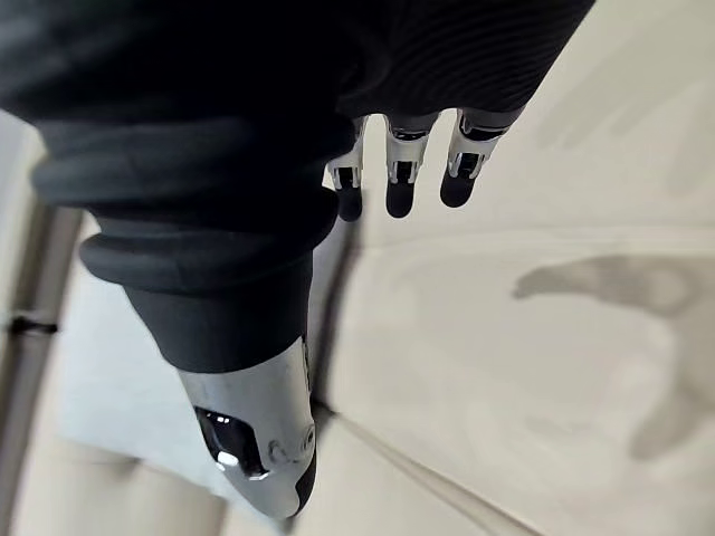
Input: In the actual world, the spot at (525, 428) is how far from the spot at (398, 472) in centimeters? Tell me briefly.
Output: Roughly 15.7 centimeters in a straight line.
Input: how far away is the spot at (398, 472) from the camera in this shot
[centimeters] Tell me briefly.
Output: 34.9 centimeters, roughly.
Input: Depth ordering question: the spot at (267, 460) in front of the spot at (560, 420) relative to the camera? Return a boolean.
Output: True
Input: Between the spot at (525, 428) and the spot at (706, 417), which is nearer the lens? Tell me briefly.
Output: It looks like the spot at (706, 417) is nearer.
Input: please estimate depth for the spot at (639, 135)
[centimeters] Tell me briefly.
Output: That's 21.9 centimeters.
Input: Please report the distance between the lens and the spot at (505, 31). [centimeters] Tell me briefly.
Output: Depth: 5.9 centimeters.
